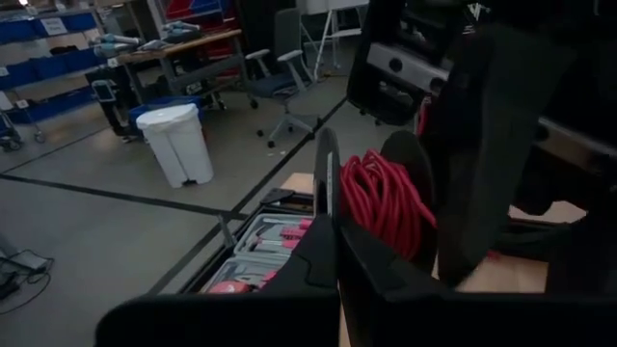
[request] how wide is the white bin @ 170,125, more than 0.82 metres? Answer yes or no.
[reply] No
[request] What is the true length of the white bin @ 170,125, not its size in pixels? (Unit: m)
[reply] 0.62 metres
